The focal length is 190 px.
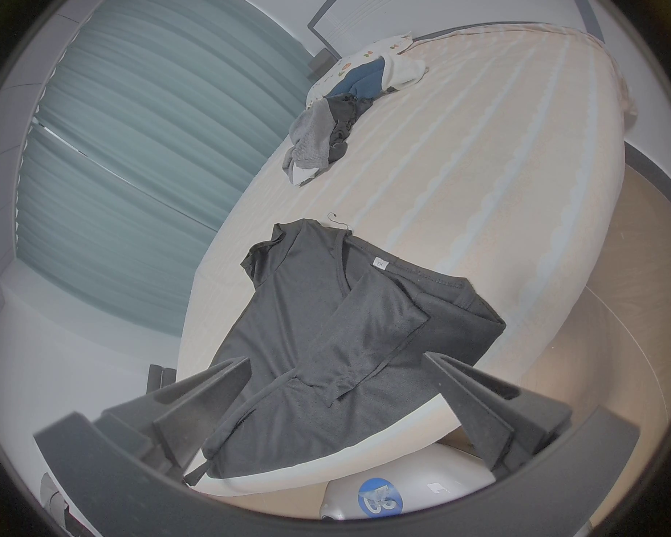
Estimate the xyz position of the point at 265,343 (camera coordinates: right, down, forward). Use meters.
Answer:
(-0.120, 0.129, 0.298)

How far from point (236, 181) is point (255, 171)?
0.181 metres

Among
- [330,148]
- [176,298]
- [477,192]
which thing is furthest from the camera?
[176,298]

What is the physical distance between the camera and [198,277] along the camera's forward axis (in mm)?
1185

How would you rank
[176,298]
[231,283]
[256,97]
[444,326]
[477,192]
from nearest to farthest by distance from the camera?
[444,326], [477,192], [231,283], [256,97], [176,298]

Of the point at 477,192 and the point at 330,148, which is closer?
the point at 477,192

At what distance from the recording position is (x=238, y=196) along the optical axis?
1.465 metres

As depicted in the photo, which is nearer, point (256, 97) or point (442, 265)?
point (442, 265)

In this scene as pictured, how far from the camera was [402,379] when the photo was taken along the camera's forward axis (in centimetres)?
14.9

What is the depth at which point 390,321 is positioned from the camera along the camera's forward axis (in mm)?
168

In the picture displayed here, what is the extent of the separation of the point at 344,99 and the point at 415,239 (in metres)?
0.474

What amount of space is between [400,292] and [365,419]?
0.425 feet

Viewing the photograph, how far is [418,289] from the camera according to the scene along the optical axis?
0.171m

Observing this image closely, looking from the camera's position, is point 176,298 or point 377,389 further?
point 176,298

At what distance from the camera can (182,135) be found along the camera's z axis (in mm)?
990

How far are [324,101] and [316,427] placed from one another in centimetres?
64.6

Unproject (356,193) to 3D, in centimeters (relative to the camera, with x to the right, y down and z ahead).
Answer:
(3.5, -12.7, 30.7)

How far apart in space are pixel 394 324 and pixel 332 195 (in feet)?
0.905

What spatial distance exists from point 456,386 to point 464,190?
202 millimetres

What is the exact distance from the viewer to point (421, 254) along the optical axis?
0.623 feet

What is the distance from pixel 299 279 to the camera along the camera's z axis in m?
0.307

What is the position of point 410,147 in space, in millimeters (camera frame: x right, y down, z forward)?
(124, -197, 262)

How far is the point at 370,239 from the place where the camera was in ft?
0.812
